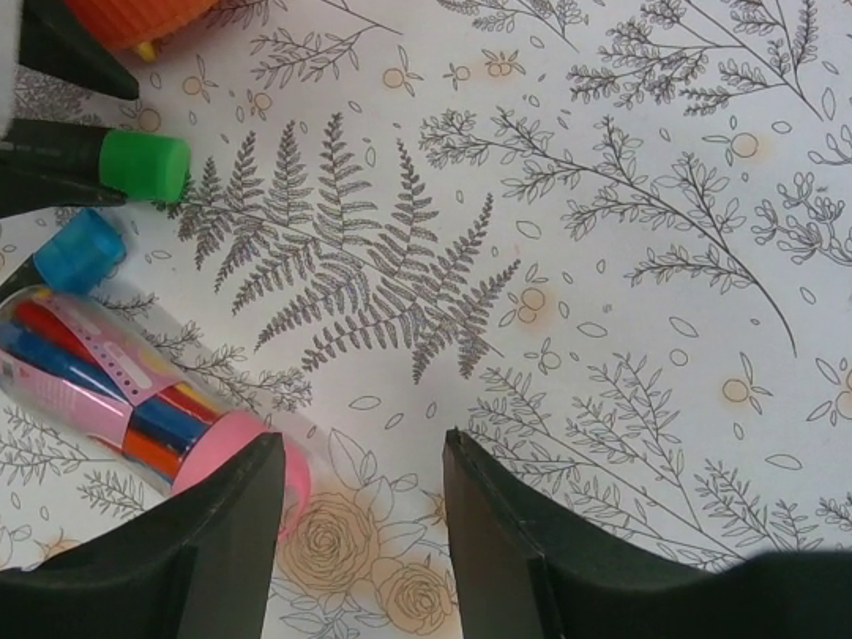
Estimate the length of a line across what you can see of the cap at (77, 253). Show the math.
Actual size: about 2.7 cm
Edges: (58, 232), (101, 279)
Size in pixels = sqrt((101 - 58)^2 + (279 - 232)^2) = 64 px
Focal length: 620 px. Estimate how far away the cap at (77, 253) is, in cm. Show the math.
Distance = focal length * actual size / size in pixels = 620 * 2.7 / 64 = 26.2 cm
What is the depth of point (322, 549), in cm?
24.6
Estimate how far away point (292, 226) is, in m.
0.256
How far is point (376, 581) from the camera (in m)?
0.242
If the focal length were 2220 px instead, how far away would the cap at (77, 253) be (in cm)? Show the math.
Distance = focal length * actual size / size in pixels = 2220 * 2.7 / 64 = 93.7 cm
